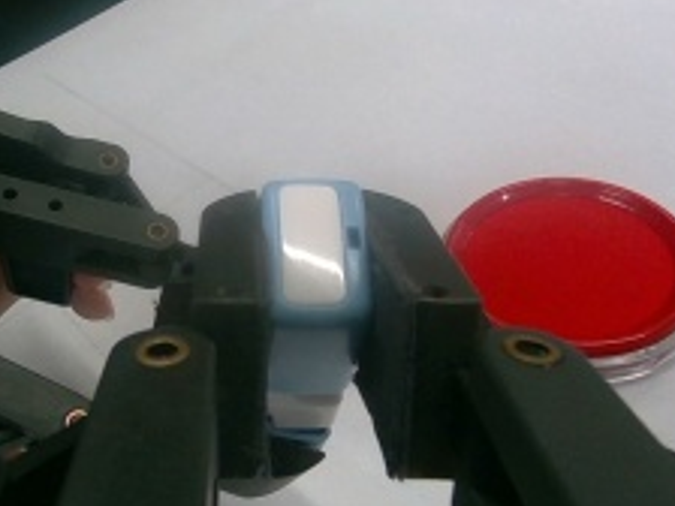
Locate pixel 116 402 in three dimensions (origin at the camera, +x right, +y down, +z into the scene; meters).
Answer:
(-0.021, 0.014, 0.060)

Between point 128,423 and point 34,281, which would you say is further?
point 34,281

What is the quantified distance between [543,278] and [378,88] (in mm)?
156

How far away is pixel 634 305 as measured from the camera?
0.684 feet

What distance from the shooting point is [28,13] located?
0.562 meters

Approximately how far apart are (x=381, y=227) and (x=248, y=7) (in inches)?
15.27

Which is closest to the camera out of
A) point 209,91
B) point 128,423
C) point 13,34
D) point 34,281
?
point 128,423

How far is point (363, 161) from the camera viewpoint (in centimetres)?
30.0

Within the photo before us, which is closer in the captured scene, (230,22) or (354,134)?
(354,134)

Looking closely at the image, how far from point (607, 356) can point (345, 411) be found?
7.7 cm

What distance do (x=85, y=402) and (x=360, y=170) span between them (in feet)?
0.644

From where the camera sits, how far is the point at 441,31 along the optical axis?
14.44 inches

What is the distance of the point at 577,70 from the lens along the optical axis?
1.048ft

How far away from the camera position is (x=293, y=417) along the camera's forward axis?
0.100m

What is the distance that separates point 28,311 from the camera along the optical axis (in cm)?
26.5

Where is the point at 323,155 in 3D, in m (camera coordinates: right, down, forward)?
(-0.007, -0.046, 0.307)

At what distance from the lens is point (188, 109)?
35.7 centimetres

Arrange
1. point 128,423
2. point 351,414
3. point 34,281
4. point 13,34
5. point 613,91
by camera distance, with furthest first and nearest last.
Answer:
1. point 13,34
2. point 613,91
3. point 351,414
4. point 34,281
5. point 128,423

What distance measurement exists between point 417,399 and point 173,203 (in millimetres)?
242

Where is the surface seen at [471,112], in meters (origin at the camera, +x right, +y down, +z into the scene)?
(0.061, -0.065, 0.311)

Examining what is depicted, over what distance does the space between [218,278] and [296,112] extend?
27.1cm

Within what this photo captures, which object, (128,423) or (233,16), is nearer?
(128,423)

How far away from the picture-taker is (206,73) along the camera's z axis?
0.382m
